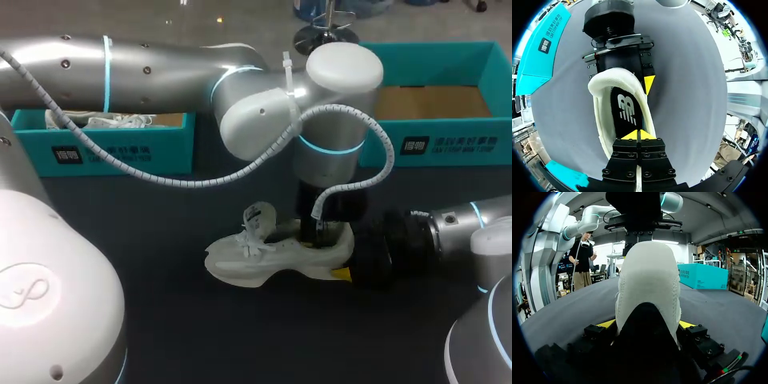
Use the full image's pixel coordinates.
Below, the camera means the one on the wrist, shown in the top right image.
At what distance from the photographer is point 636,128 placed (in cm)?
15.1

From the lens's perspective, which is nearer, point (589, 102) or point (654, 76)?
point (654, 76)

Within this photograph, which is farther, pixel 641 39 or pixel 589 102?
pixel 589 102

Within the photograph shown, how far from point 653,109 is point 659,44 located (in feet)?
0.54

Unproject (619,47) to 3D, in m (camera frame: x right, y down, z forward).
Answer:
(-0.032, -0.084, 0.120)

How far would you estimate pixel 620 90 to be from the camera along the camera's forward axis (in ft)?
0.48

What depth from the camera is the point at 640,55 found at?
0.445 ft

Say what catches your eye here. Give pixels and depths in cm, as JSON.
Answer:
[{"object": "dark insole", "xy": [626, 112], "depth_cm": 15.2}]

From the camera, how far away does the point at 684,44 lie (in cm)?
18.5

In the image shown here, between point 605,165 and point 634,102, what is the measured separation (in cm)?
23.6

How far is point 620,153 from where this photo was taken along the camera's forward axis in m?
0.07

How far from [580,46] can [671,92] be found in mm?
284

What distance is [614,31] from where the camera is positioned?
96mm

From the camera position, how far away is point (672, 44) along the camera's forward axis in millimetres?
184

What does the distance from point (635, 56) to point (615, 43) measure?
70 millimetres

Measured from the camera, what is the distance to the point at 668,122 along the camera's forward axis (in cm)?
19.4

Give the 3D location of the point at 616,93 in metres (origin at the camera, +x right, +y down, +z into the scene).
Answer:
(-0.042, -0.008, 0.148)

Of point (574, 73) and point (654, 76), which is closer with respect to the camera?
point (654, 76)
